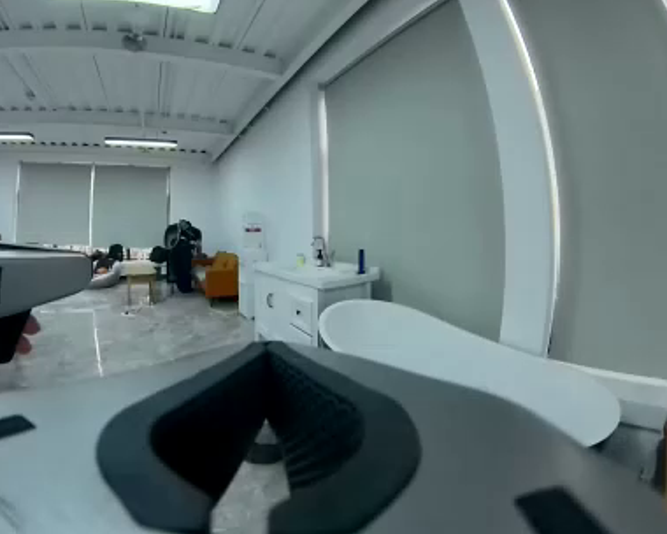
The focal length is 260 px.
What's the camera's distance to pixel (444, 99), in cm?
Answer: Roughly 142.7 cm
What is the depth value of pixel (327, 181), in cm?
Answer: Roughly 244.5 cm
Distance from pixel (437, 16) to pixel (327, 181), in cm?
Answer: Roughly 161.8 cm
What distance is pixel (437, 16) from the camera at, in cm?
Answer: Roughly 128.2 cm
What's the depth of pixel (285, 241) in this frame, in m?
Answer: Roughly 2.880 m
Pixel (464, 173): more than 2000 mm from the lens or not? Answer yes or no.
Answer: No
